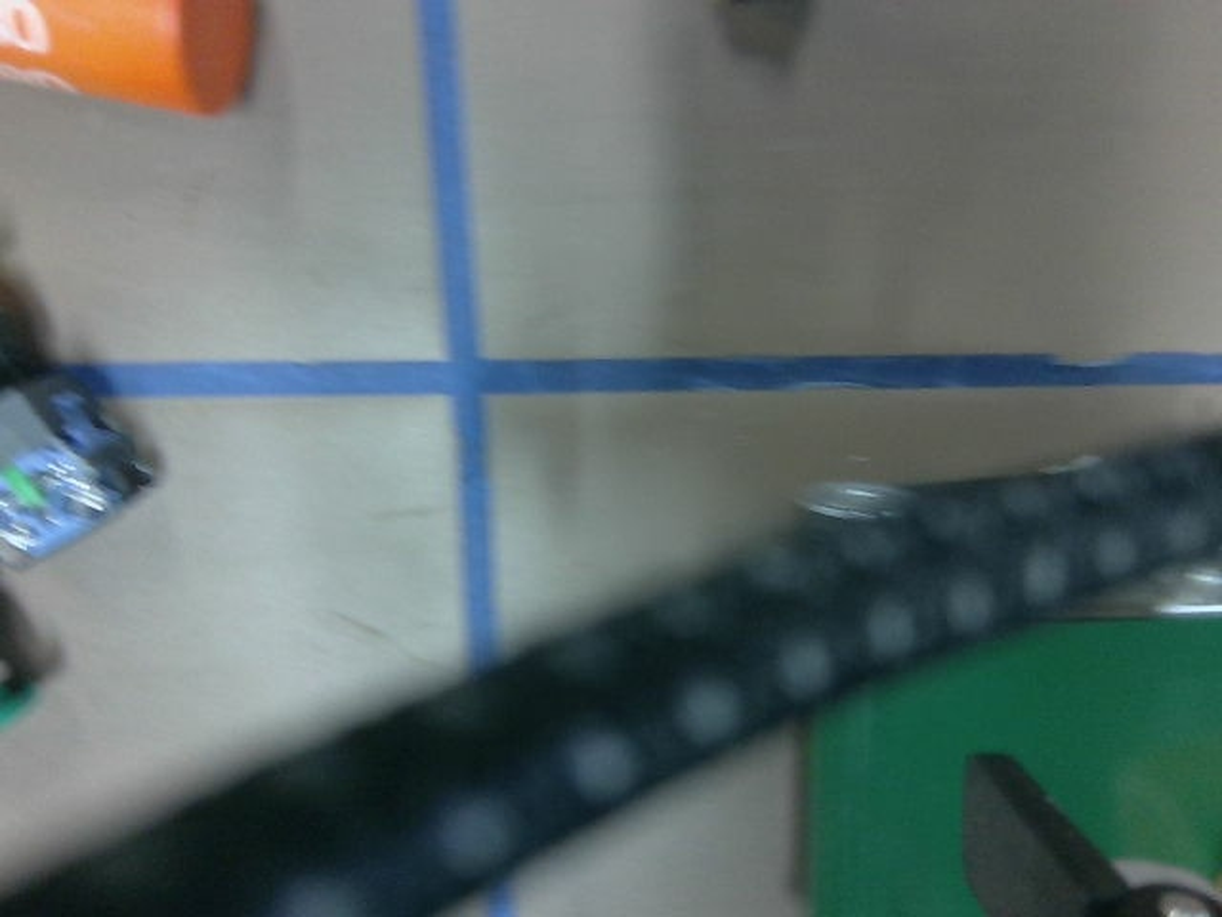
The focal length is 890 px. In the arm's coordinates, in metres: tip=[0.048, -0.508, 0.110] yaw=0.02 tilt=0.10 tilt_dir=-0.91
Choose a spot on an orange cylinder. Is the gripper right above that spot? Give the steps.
Orange cylinder: pixel (146, 52)
Spot straight below the gripper: (636, 576)
Gap right in the image ≈ -0.111 m
Gap up in the image ≈ 0.142 m
Image right, in the arm's axes = (cos(yaw), sin(yaw)) = (cos(0.02), sin(0.02)) = (1.000, 0.020)
Image up, in the arm's axes = (-sin(yaw), cos(yaw)) = (-0.020, 1.000)
Move = gap right × image right + gap up × image up = -0.111 × (1.000, 0.020) + 0.142 × (-0.020, 1.000) = (-0.114, 0.140) m
New position = tip + move = (0.048, -0.508) + (-0.114, 0.140) = (-0.066, -0.368) m
Distance to move = √((-0.114)² + 0.140²) = 0.181 m
Lined up (within 0.02 m)? 0.181 ≥ 0.02, so no
